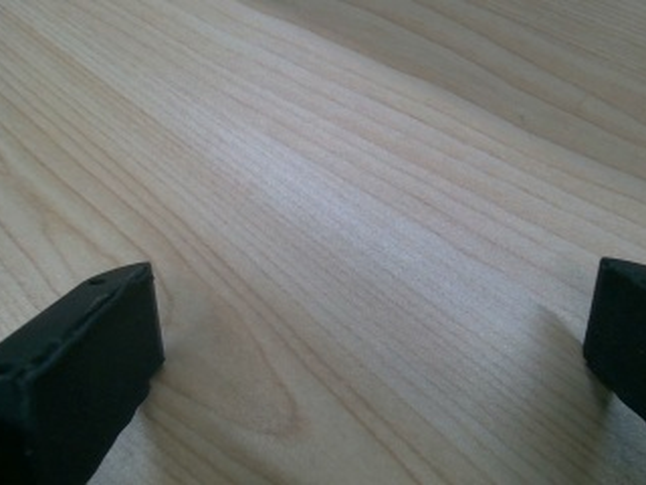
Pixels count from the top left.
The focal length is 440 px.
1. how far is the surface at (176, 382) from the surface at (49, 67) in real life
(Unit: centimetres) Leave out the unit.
10.8
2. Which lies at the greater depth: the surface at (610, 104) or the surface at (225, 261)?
surface at (610, 104)
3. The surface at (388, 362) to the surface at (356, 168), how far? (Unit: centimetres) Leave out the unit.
5.2
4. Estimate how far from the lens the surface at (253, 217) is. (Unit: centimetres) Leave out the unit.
11.2
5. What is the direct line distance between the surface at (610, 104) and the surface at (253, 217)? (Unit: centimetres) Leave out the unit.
11.0
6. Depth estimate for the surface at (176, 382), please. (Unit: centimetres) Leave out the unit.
9.4
